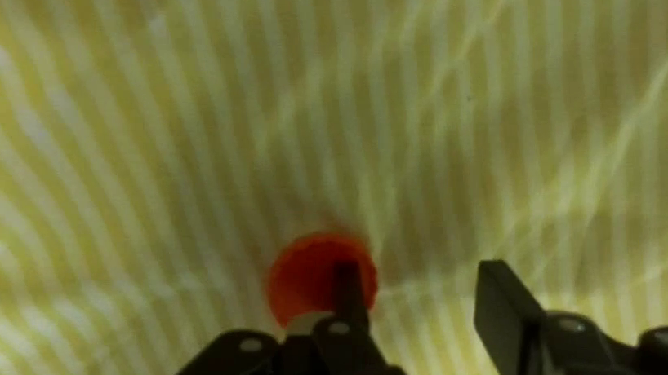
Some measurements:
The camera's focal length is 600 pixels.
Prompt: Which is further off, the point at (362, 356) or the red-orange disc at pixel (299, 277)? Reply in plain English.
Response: The red-orange disc at pixel (299, 277) is further.

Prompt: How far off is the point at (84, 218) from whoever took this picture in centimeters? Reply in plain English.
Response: I'd estimate 14.6 cm.

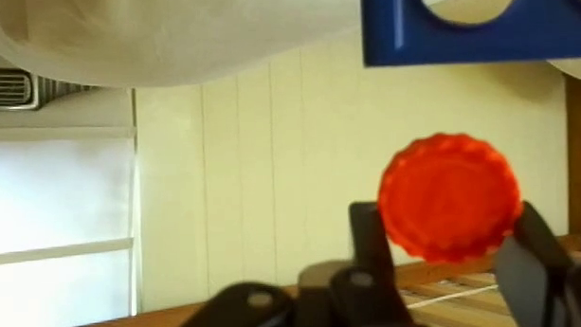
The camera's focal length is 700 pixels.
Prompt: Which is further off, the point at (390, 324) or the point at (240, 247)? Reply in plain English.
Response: The point at (240, 247) is further.

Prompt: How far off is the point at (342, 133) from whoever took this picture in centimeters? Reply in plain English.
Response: I'd estimate 162.0 cm.

